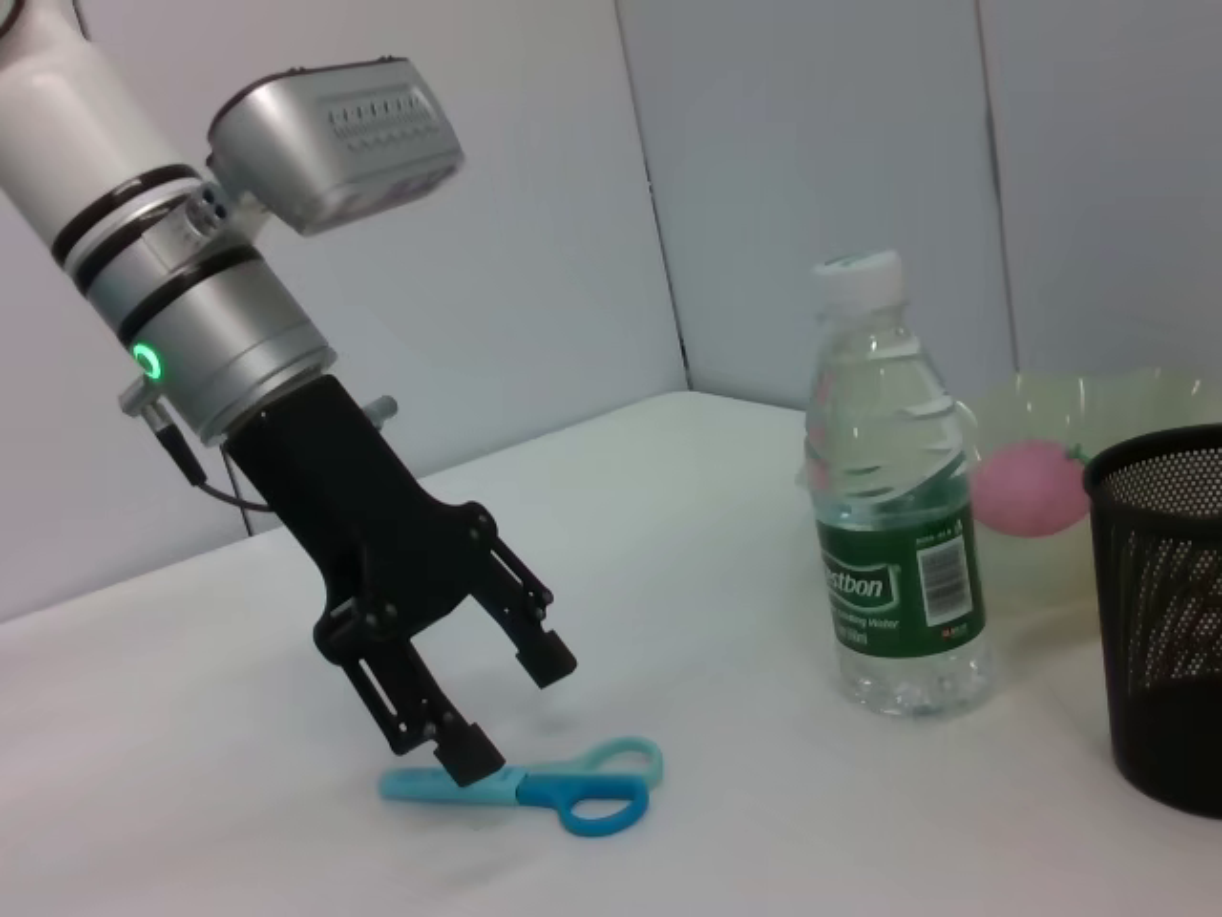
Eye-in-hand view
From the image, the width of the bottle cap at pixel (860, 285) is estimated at 0.029 meters.
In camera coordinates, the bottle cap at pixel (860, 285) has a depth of 0.415 meters.
